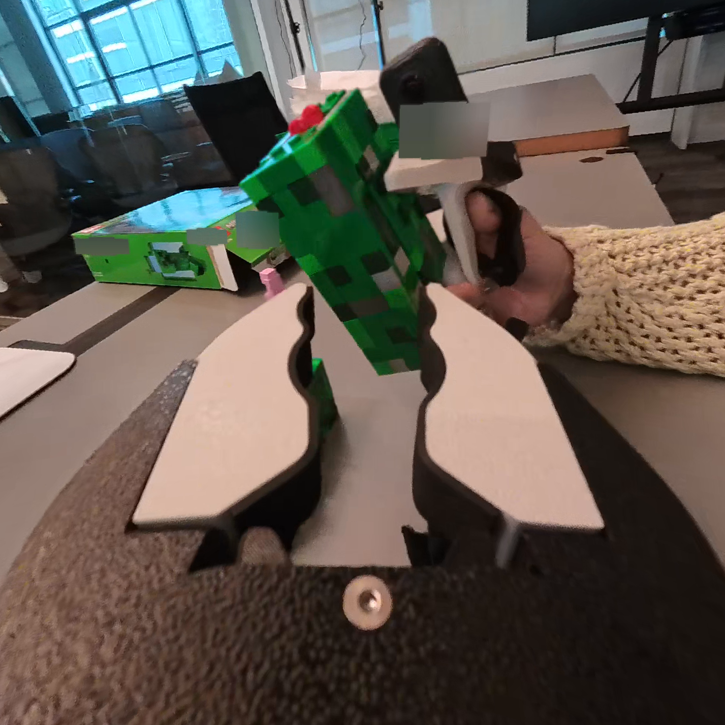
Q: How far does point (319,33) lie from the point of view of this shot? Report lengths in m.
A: 3.708 metres
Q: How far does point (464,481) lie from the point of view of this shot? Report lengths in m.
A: 0.070 metres
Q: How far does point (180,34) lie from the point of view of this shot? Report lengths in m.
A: 3.983 metres
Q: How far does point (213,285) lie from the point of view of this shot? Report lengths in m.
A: 0.495 metres
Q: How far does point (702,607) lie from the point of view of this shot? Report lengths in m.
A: 0.057 metres
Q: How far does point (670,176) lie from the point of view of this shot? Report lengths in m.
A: 2.513 metres
